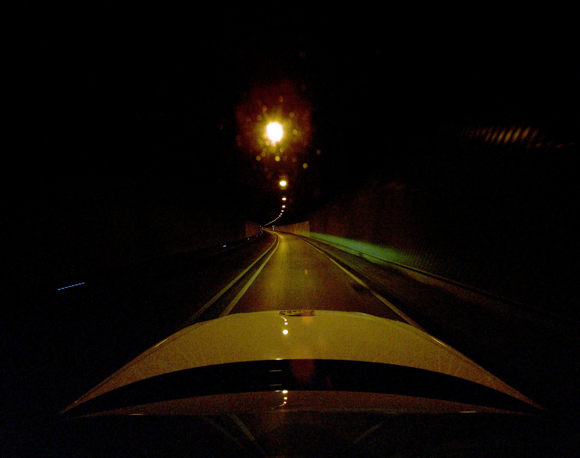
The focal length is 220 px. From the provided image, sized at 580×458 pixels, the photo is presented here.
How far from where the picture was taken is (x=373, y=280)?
6.07 meters

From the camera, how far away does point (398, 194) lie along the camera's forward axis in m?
6.68

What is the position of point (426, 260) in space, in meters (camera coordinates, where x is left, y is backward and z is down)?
(-3.20, -5.24, 0.77)

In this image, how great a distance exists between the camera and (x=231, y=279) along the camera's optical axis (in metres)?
6.59

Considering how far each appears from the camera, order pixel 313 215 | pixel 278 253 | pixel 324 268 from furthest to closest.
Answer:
pixel 313 215, pixel 278 253, pixel 324 268

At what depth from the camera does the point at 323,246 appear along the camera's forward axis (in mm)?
16231

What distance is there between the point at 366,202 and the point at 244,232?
23.4m

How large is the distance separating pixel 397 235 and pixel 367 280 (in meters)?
1.78

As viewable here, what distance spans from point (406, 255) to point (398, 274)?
61 centimetres

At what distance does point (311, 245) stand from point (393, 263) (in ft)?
40.4

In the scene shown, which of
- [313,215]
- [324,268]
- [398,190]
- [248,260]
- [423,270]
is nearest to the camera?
[423,270]

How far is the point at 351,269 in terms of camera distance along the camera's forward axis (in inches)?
312

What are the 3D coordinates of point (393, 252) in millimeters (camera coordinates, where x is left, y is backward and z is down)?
(-3198, -6979, 793)

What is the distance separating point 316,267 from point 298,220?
41.7 meters

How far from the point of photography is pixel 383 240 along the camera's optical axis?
7.78 metres

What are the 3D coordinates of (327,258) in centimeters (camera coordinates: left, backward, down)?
(-166, -1069, 150)

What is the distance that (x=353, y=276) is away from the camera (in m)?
6.67

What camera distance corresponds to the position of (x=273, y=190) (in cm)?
1891

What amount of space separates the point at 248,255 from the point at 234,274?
5497 mm

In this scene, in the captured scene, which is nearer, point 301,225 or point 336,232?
point 336,232

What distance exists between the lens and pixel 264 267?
8547mm

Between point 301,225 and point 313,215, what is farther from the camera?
point 301,225

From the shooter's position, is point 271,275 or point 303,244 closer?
point 271,275
